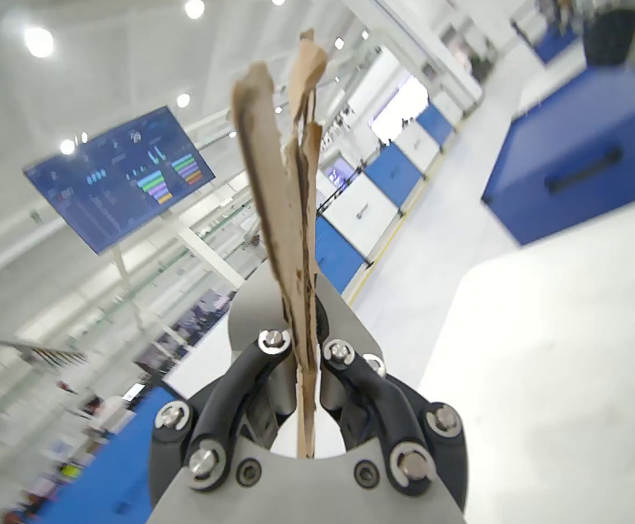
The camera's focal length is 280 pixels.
Ranking pixel (569, 347) and the blue box at pixel (584, 157) by distance from the camera, which comes out farther?
Answer:
the blue box at pixel (584, 157)
Estimate the distance from the camera to pixel (200, 172).
Answer:
3216 mm
Estimate how far from the lens pixel (452, 379) is.
Answer:
516 mm
hey which is further back, pixel (244, 258) or pixel (449, 441)
Answer:
pixel (244, 258)
which one is more distant pixel (407, 455) or pixel (344, 135)
Answer:
pixel (344, 135)
